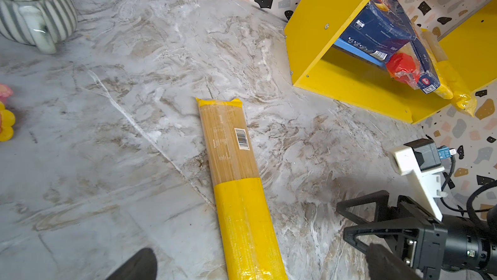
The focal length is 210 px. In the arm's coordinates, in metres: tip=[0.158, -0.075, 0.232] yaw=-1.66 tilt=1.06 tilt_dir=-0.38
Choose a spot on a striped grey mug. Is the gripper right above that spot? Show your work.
Striped grey mug: pixel (9, 8)
Going straight down, the gripper lands at: (179, 269)
Offset right in the image ≈ -0.242 m
Offset up in the image ≈ 0.244 m
Image right, in the arm's axes = (cos(yaw), sin(yaw)) = (cos(-1.66), sin(-1.66)) = (-0.089, -0.996)
Image up, in the arm's axes = (-sin(yaw), cos(yaw)) = (0.996, -0.089)
Move = offset right × image right + offset up × image up = -0.242 × (-0.089, -0.996) + 0.244 × (0.996, -0.089) = (0.265, 0.219) m
Target = tip + move = (0.158, -0.075) + (0.265, 0.219) = (0.423, 0.144) m
Distance to move = √(0.265² + 0.219²) = 0.344 m
Lined up (within 0.02 m)? 0.344 ≥ 0.02, so no
